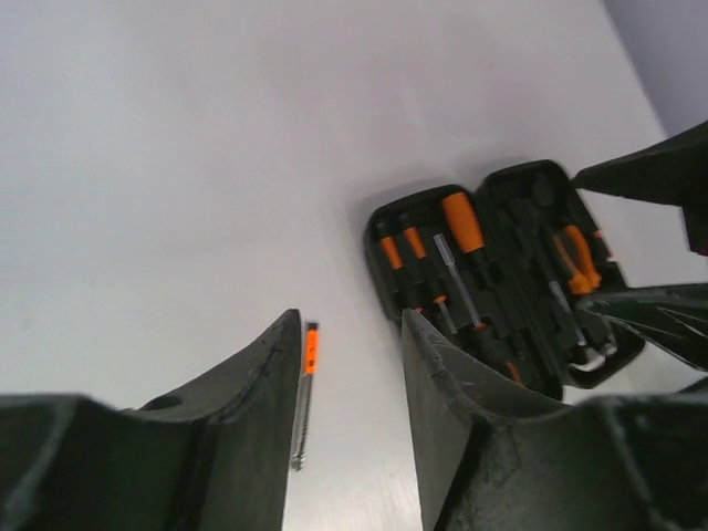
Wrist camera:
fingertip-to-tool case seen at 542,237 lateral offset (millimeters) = right 219
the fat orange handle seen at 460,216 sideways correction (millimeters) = right 111
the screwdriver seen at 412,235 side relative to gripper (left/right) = right
